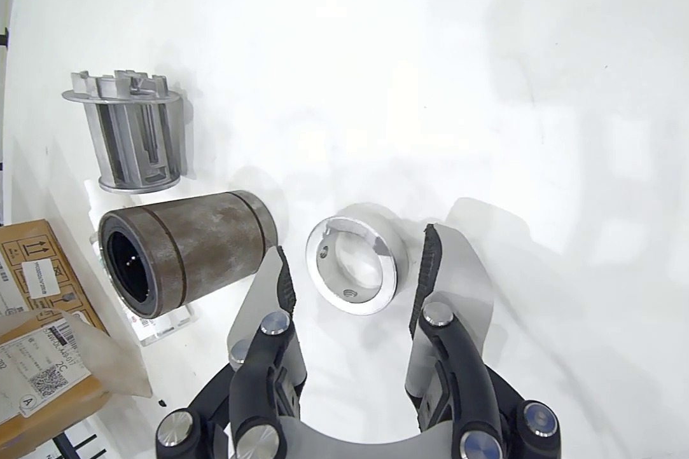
Looking at the cardboard box at <45, 278> and the white bottle at <150, 331>, the one further back is the cardboard box.
A grasp on the dark cylinder at <167, 254> requires a jaw opening of about 1.8 inches.
